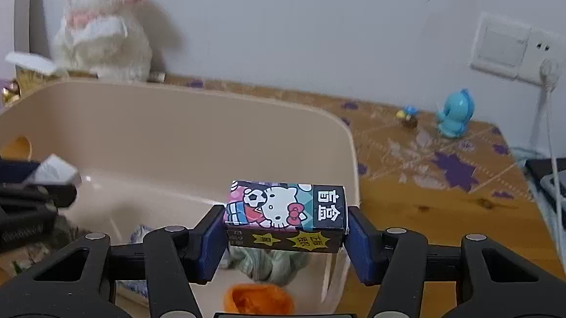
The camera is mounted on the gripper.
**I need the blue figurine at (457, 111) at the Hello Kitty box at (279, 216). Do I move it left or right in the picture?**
left

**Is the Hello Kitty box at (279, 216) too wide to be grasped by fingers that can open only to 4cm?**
no

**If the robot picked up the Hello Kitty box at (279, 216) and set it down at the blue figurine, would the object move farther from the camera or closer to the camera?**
farther

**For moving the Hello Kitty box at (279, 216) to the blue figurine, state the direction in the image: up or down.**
up

